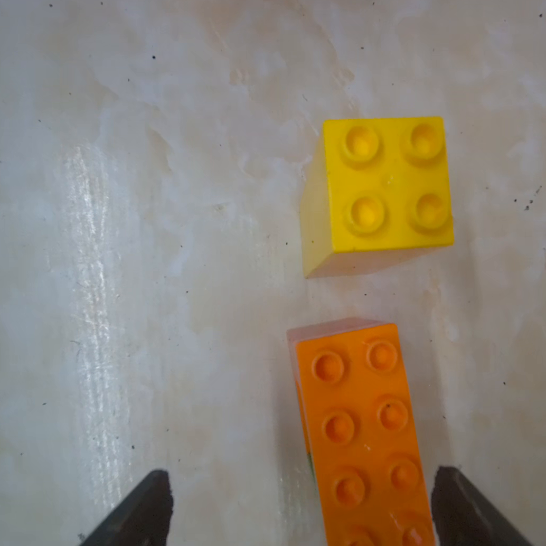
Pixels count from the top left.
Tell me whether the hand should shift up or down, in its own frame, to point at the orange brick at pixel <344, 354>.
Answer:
up
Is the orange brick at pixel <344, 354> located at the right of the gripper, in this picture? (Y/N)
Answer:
Y
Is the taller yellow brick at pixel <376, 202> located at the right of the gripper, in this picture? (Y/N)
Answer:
Y
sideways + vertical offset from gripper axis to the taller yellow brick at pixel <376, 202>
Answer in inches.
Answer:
0.8 right, then 2.6 up
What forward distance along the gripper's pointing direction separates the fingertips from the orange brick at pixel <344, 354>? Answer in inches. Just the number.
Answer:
1.0
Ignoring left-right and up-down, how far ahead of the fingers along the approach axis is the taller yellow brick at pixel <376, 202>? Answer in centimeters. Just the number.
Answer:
3.0
